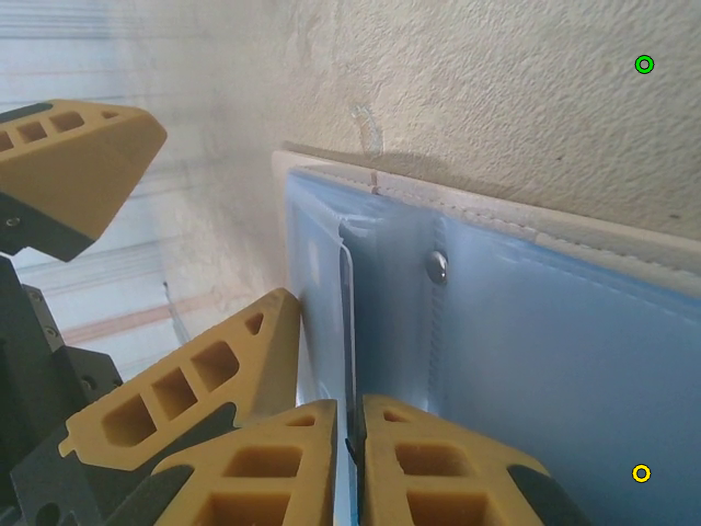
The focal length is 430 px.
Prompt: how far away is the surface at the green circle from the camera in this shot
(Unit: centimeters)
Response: 5.0 cm

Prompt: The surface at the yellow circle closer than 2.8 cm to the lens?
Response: No

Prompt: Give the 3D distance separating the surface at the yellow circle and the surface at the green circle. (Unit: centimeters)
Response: 5.5 cm

